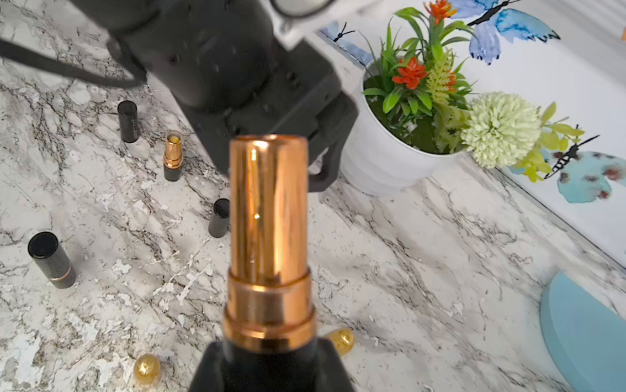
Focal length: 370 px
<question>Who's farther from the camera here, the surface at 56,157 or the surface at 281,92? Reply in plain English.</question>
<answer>The surface at 56,157 lies farther out.</answer>
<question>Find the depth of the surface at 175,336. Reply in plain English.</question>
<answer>Looks like 32.5 centimetres.</answer>
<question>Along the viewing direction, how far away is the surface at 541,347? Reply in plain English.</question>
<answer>Its depth is about 46.1 centimetres.</answer>
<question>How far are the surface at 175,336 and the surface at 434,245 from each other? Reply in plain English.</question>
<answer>Straight line: 30.5 centimetres.</answer>
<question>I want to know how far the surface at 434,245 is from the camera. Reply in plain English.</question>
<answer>Roughly 47.1 centimetres from the viewpoint.</answer>
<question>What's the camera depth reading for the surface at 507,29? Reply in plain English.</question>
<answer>That's 48.5 centimetres.</answer>
